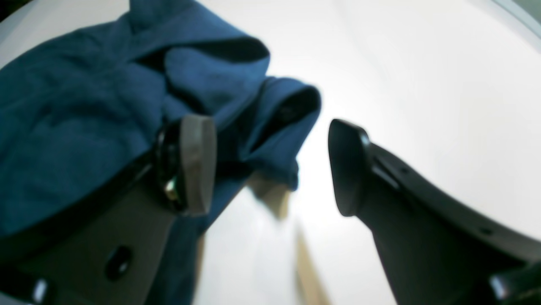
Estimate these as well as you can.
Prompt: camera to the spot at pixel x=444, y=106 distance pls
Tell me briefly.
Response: Relative to the camera, the spot at pixel x=444, y=106 sits at a depth of 9.1 inches.

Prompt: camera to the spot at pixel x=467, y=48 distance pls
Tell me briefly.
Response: Relative to the camera, the spot at pixel x=467, y=48 sits at a depth of 11.1 inches.

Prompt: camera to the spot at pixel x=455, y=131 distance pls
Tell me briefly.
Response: Relative to the camera, the spot at pixel x=455, y=131 sits at a depth of 8.5 inches.

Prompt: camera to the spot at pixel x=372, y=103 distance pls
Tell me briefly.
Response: Relative to the camera, the spot at pixel x=372, y=103 sits at a depth of 9.0 inches.

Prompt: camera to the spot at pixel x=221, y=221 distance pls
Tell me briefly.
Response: Relative to the camera, the spot at pixel x=221, y=221 sits at a depth of 6.4 inches.

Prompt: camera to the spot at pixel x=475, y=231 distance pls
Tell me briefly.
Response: Relative to the camera, the spot at pixel x=475, y=231 sits at a depth of 2.0 inches.

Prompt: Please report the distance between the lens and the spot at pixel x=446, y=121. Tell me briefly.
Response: From the viewpoint of this photo, the spot at pixel x=446, y=121 is 8.7 inches away.

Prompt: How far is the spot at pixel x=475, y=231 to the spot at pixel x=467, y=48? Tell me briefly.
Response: Straight-line distance, the spot at pixel x=475, y=231 to the spot at pixel x=467, y=48: 13.3 inches.

